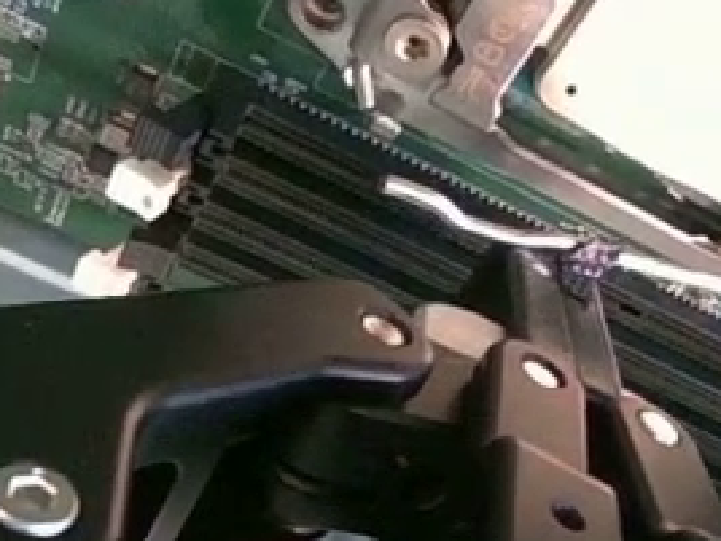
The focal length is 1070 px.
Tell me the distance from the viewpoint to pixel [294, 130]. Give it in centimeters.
Approximately 16.0 centimeters.
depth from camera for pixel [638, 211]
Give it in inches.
Somewhere near 6.2 inches.
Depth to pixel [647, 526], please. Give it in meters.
Roughly 0.105 meters from the viewpoint.
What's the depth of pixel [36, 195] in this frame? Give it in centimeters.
18.2 centimeters from the camera.
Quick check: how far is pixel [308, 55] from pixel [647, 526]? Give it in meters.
I get 0.084 meters.
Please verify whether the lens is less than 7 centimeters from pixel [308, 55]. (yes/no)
No
